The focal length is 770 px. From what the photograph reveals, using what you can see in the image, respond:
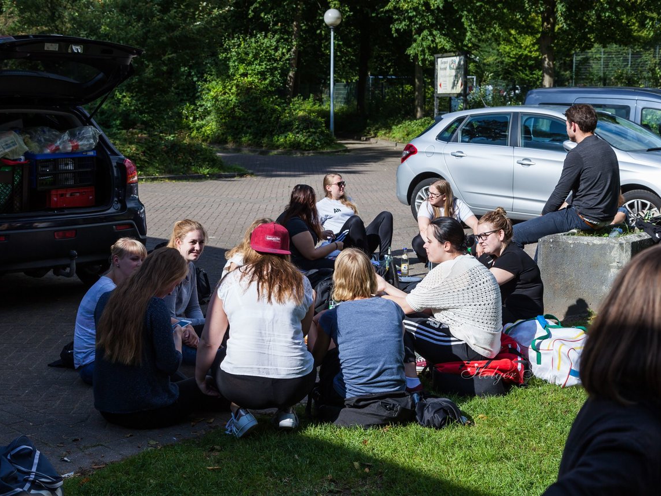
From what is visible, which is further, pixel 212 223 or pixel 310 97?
pixel 310 97

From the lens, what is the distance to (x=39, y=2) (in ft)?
67.0

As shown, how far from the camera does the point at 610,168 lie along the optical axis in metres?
7.23

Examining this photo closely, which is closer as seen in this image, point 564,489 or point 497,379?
point 564,489

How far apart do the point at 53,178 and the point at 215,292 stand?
11.7 feet

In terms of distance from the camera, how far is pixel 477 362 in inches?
202

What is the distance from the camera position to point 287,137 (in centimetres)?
2608

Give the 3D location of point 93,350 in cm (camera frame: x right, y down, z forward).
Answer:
(-163, 70, 528)

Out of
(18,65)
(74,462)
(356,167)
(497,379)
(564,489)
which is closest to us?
(564,489)

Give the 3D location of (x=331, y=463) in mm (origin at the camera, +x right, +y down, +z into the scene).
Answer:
(6, 1118, 4008)

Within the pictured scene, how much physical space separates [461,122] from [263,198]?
495cm

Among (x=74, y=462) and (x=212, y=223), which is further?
(x=212, y=223)

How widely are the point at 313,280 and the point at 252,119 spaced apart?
21479 millimetres

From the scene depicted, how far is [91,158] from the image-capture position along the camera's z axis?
767 centimetres

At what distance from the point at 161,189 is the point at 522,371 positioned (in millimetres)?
12104

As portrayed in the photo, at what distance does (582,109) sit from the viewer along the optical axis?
723cm

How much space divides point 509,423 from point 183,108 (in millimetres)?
25274

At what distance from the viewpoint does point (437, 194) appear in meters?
7.87

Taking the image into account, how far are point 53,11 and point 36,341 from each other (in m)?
16.8

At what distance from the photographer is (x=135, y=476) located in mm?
3855

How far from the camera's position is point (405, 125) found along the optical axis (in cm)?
3014

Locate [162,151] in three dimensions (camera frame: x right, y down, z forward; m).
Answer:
(-4.13, -2.37, 18.86)

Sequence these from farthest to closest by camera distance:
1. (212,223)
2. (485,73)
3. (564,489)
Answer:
(485,73), (212,223), (564,489)
